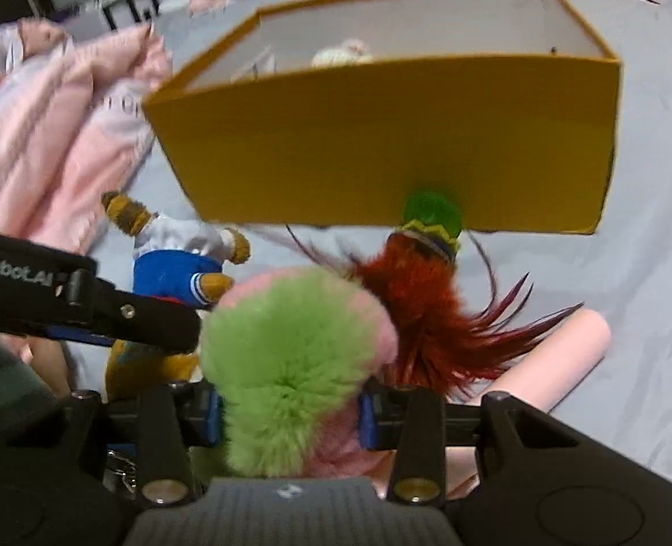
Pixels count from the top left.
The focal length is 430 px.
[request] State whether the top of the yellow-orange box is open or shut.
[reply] Open at the top
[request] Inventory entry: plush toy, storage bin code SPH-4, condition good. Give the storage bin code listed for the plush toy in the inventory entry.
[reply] The storage bin code is SPH-4.
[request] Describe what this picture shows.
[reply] A gripper holds a fluffy green and pink object above a pale cloth, with a plush toy, a red feathery item, a pink cylinder and a yellow-orange box nearby.
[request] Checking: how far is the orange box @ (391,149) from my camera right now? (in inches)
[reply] 9.7 inches
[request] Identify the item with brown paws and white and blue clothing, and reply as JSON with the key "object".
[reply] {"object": "plush toy"}
